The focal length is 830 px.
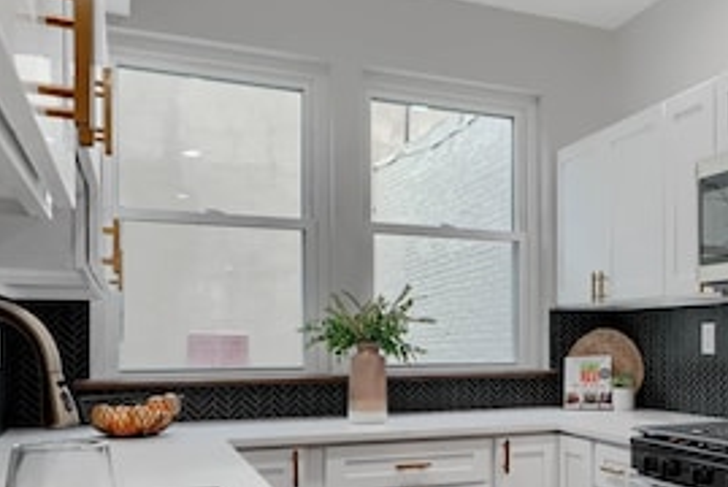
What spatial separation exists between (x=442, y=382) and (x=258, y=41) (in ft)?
5.28

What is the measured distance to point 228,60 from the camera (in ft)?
12.2

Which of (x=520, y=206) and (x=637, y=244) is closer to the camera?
(x=637, y=244)

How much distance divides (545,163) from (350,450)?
68.3 inches

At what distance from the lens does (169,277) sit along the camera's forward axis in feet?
11.9

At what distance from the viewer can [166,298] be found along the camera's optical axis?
3.61 m

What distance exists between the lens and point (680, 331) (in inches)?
133

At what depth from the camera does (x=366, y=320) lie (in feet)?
11.0

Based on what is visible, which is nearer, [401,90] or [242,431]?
[242,431]

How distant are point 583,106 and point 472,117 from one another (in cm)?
55

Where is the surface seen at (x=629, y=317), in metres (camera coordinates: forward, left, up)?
(3.80, -1.27, -0.35)

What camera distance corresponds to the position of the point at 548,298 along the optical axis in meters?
3.84

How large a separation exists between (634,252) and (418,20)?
1458 mm

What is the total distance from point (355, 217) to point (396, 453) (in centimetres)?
113

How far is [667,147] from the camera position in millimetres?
2966

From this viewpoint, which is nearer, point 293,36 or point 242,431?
point 242,431

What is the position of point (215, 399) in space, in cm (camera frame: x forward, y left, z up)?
(347, 56, -63)

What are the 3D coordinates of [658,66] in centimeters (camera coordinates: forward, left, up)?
(368, -135, 82)

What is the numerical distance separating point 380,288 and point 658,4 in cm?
181

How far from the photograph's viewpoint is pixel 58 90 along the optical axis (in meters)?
0.83

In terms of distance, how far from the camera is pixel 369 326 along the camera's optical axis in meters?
3.33
